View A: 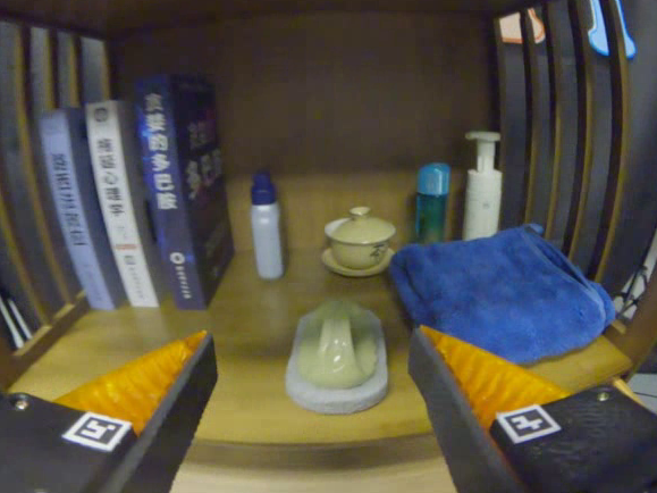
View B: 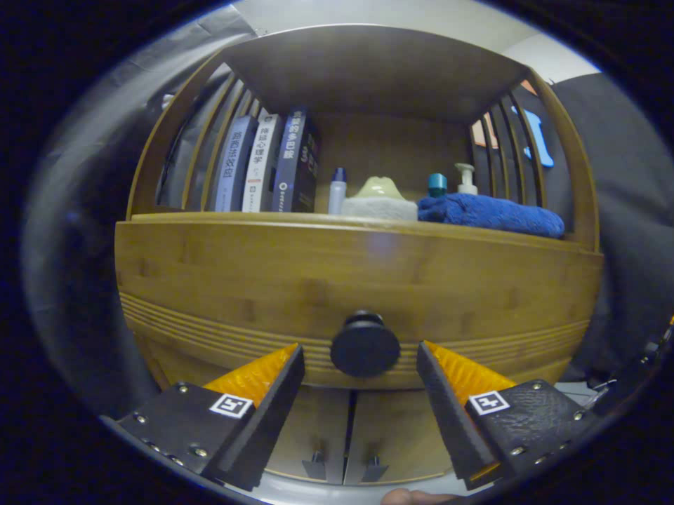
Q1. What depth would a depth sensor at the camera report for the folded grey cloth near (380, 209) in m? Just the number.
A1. 0.20

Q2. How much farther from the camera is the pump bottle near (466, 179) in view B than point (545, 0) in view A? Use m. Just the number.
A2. 0.15

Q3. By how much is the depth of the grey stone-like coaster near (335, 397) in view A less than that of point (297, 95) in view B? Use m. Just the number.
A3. 0.19

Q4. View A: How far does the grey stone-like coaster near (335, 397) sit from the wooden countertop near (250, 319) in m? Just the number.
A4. 0.15

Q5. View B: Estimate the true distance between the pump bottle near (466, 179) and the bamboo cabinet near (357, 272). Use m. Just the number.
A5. 0.41

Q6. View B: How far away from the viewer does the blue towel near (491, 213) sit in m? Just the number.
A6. 0.20

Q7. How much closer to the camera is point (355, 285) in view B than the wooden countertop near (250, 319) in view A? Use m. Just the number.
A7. 0.21

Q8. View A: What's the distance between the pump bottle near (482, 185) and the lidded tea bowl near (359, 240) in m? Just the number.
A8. 0.17

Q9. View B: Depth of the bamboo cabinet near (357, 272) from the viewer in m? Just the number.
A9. 0.16

